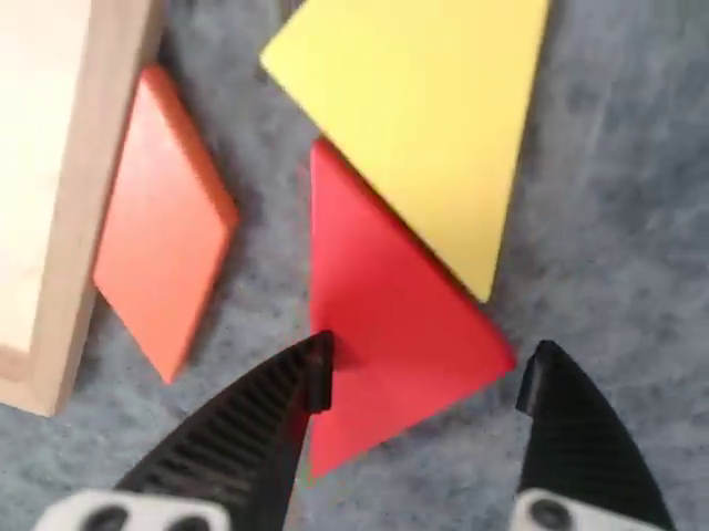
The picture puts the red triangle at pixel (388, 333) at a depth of 11.5 centimeters.
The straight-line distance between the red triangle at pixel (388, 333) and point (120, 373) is 7.4 centimeters.
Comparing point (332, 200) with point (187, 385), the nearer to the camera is point (332, 200).
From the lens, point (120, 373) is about 13.5 centimeters away.
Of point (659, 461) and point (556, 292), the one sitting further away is point (659, 461).
